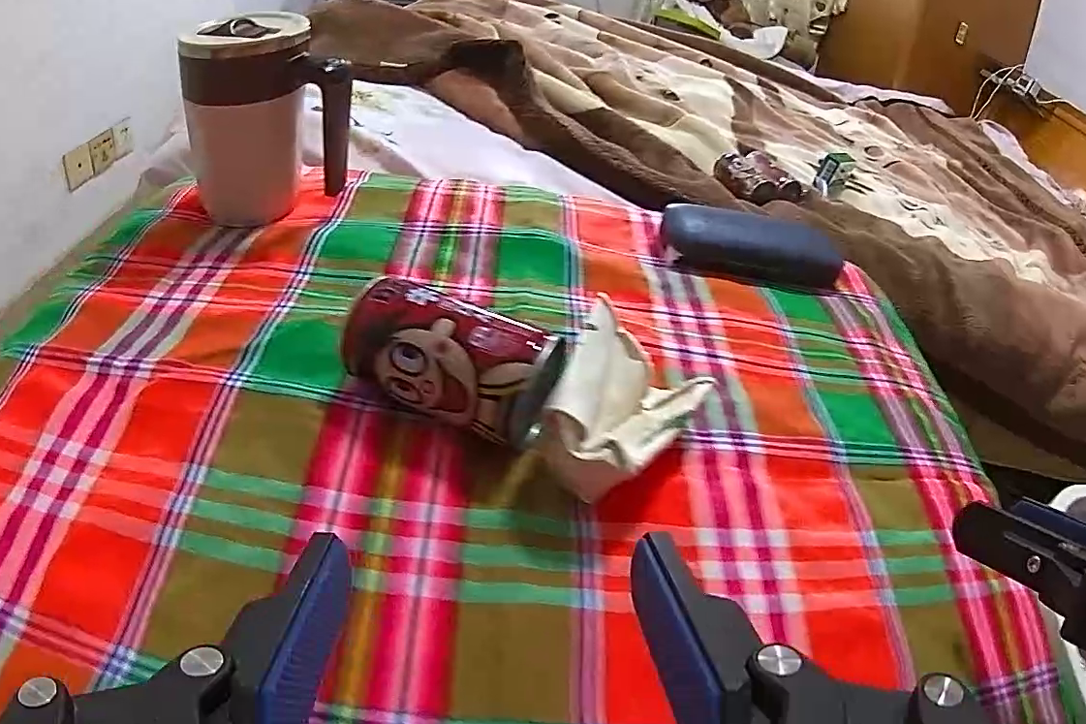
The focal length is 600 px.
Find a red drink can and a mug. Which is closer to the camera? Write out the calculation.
Red drink can: pixel (473, 367), depth ≈ 22.2 cm
Mug: pixel (247, 70), depth ≈ 28.9 cm
Compare the depths: 22.2 < 28.9
Answer: red drink can
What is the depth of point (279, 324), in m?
0.29
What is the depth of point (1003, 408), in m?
0.59
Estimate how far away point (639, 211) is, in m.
0.43
